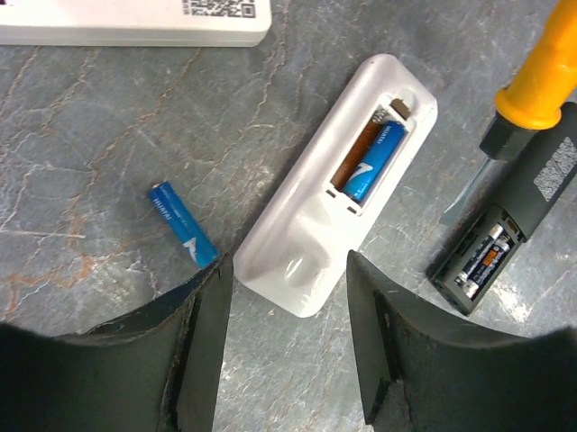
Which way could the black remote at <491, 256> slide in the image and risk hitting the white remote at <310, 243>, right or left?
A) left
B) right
A) left

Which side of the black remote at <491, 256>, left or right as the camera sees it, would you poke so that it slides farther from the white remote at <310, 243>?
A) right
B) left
B) left

